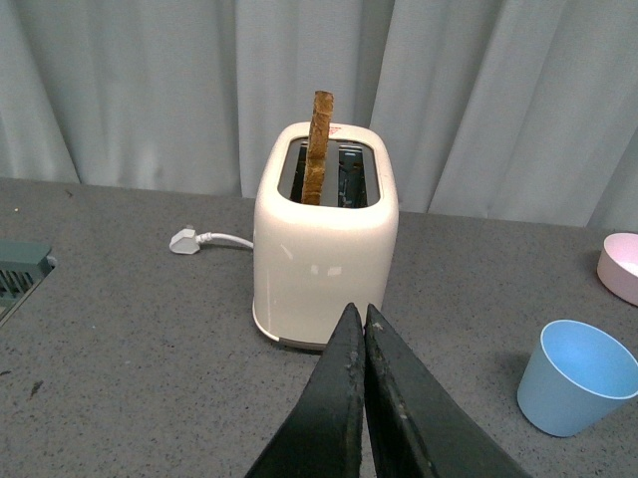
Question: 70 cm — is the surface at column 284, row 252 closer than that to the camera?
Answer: Yes.

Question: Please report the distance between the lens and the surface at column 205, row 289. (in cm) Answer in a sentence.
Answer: The surface at column 205, row 289 has a depth from the camera of 47 cm.

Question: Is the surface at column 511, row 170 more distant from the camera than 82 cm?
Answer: No.

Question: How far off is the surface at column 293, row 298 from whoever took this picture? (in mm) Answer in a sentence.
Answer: The camera is separated from the surface at column 293, row 298 by 358 mm.

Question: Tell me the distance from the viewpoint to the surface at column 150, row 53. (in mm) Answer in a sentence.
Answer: The surface at column 150, row 53 is at a depth of 522 mm.

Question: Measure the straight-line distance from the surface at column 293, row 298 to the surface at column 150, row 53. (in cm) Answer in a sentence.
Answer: Going straight from the surface at column 293, row 298 to the surface at column 150, row 53 covers 40 cm.

